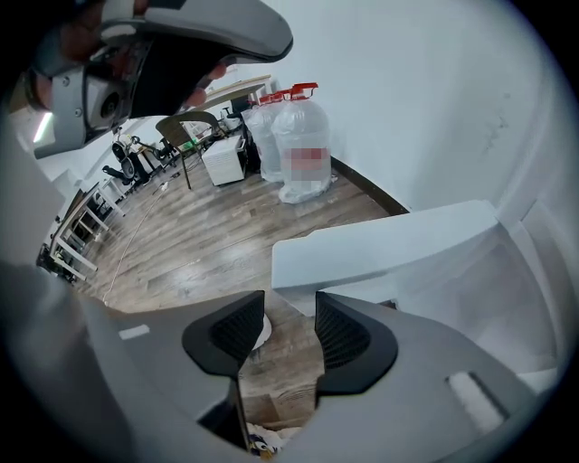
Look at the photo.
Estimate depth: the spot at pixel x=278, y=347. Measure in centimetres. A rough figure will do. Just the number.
33
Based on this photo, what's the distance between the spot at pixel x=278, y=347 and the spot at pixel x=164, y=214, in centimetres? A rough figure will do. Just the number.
135
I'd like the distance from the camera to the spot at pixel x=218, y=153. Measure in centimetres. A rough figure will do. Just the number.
78
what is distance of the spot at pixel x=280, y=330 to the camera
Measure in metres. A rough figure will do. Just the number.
0.36
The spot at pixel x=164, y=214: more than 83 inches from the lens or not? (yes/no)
No
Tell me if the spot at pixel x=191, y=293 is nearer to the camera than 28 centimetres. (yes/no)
No
